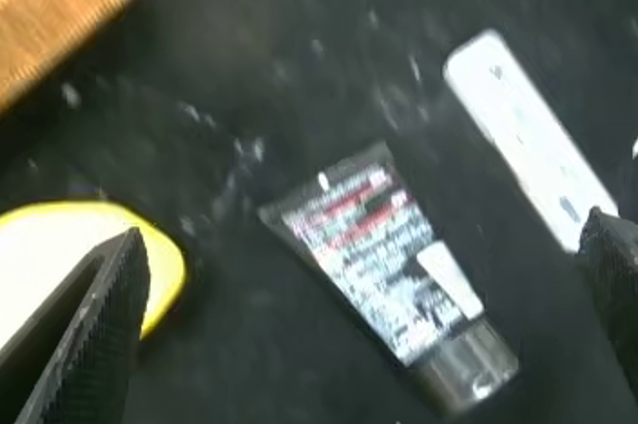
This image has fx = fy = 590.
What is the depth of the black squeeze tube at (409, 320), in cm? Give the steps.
Physical size ≈ 13.2 cm
Endpoints: (319, 174), (464, 409)
Apparent size = sqrt((464 - 319)^2 + (409 - 174)^2) = 276 px
Distance from the camera = focal length * physical size / apparent size = 590 * 13.2 / 276 = 28.2 cm
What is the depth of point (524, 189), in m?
0.324
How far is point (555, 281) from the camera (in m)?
0.322
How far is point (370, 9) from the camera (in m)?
0.320
